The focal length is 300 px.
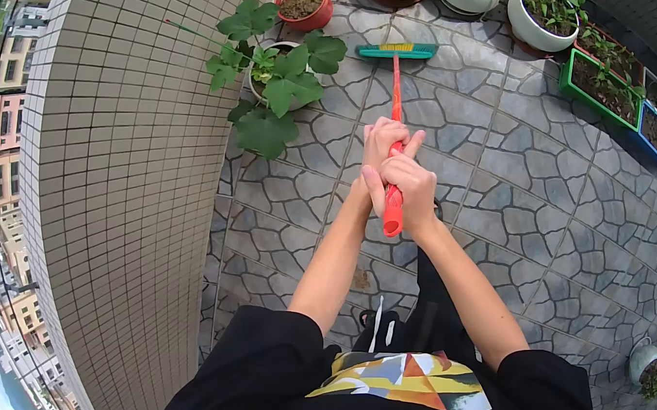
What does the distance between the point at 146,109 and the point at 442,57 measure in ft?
4.168

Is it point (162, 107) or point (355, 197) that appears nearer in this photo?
point (355, 197)

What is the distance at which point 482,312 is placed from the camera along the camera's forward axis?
362mm

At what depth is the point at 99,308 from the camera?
0.925 metres

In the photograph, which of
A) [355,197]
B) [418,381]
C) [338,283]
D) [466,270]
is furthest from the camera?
[355,197]

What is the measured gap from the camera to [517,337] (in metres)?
0.330

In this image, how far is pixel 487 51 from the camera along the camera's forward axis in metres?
1.128

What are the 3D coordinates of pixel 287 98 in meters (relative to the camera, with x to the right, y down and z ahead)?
(-0.133, -0.348, 0.924)

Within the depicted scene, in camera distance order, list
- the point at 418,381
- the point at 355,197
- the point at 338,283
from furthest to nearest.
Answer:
the point at 355,197
the point at 338,283
the point at 418,381

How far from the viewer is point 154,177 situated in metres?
1.096

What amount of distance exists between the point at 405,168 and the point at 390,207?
0.066 meters

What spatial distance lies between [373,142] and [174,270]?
1357 millimetres

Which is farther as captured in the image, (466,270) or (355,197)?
(355,197)

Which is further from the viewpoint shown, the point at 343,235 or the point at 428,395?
the point at 343,235

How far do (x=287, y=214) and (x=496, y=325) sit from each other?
1.303 metres

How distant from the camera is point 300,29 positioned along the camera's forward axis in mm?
1292

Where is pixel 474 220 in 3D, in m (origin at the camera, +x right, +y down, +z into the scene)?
(0.681, 0.064, 1.281)

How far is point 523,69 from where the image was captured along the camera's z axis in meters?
1.093

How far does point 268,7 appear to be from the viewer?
2.825ft

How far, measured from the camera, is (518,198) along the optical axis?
1.210 meters

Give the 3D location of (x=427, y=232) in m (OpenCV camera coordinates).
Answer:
(0.139, 0.038, 0.402)

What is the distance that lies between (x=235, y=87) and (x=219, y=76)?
48.6 centimetres

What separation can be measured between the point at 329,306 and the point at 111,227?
0.979 meters
